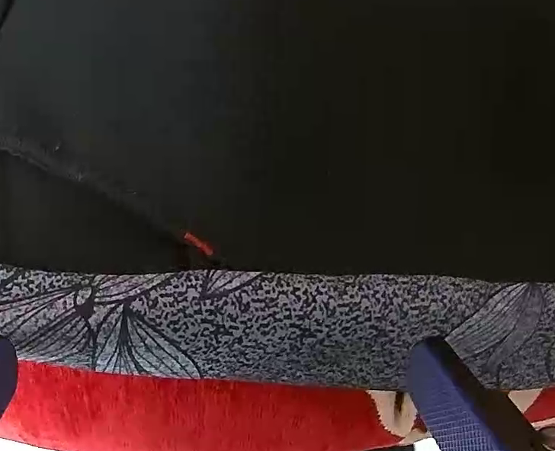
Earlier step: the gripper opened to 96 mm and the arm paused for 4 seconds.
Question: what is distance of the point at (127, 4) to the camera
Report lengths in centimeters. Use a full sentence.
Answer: From the lens, the point at (127, 4) is about 13 centimeters away.

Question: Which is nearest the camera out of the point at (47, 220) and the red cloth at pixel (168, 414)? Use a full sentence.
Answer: Measured from the camera, the closer of the point at (47, 220) and the red cloth at pixel (168, 414) is the point at (47, 220).

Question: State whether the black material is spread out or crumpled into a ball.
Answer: It is spread out mostly flat, with a seam or fold line running across its left side.

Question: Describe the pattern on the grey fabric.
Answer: It has dark outlined flowers or leaves over a dense, speckled dark background pattern.

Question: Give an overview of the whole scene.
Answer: A large black piece of material fills most of the view, with a small orange-red mark near a diagonal seam or fold. Below it are a band of grey patterned fabric and a strip of red fabric with some beige at the right. Dark blue gripper parts show at the lower left and lower right edges.

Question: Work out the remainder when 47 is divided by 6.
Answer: The remainder is 5, because 6 times 7 is 42 and 47 minus 42 is 5.

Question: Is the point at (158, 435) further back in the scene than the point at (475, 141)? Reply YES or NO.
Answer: YES

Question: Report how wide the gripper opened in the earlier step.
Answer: 96 mm

